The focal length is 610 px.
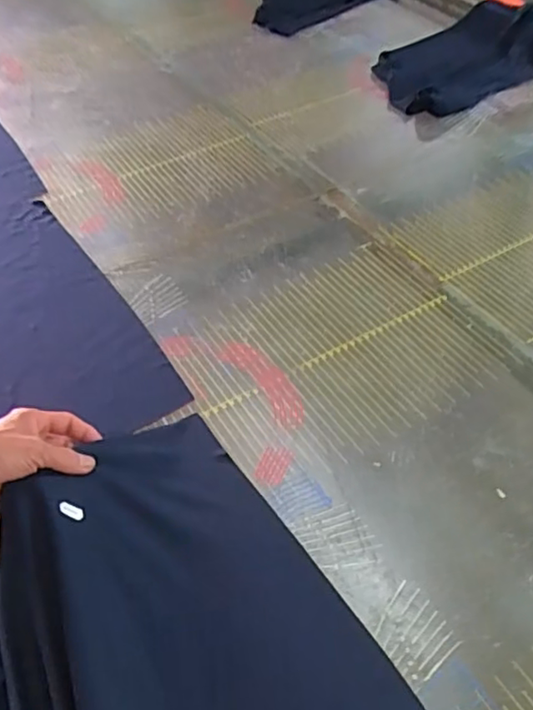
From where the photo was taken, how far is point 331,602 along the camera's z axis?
499 millimetres

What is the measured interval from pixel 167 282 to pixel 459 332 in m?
0.37

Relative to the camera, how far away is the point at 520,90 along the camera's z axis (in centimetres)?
112.7

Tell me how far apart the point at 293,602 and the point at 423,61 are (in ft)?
3.53

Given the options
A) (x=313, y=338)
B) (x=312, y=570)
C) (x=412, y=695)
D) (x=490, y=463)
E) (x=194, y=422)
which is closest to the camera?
(x=412, y=695)

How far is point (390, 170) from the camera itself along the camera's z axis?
941 mm

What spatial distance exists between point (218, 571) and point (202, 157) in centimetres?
72.8

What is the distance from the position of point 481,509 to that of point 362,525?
115 millimetres

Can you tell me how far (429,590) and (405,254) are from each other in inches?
18.22

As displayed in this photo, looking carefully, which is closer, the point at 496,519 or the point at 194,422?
the point at 496,519

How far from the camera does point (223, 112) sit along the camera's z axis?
1.16m

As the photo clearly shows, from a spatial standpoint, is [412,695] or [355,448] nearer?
[412,695]

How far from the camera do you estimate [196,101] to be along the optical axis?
3.903 feet

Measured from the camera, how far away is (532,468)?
571 millimetres

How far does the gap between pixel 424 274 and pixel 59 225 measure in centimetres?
51.9

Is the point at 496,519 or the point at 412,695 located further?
the point at 496,519

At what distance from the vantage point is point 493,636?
1.524ft

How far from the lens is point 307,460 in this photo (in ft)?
1.97

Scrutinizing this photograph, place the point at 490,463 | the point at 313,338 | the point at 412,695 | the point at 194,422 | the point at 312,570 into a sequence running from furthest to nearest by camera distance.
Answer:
the point at 313,338
the point at 194,422
the point at 490,463
the point at 312,570
the point at 412,695

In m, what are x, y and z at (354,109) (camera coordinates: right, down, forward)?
(0.157, -0.415, 1.104)

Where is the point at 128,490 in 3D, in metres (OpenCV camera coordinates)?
(-0.126, 0.129, 0.573)

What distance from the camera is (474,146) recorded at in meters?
1.01

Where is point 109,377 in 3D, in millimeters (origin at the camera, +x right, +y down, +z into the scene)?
(-171, 29, 700)
